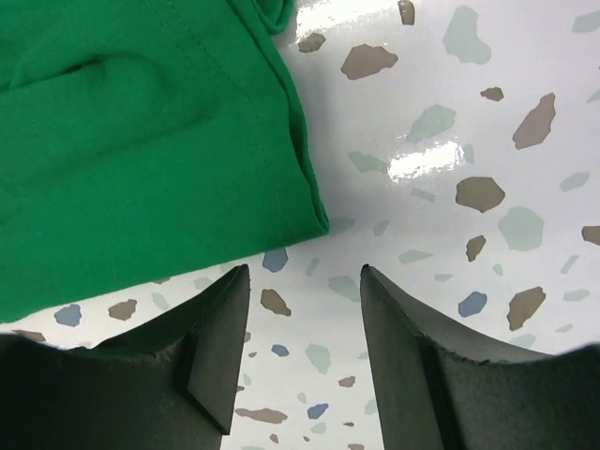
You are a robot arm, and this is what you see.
The green cloth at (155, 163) sits 7.8 centimetres from the gripper's fingertips.
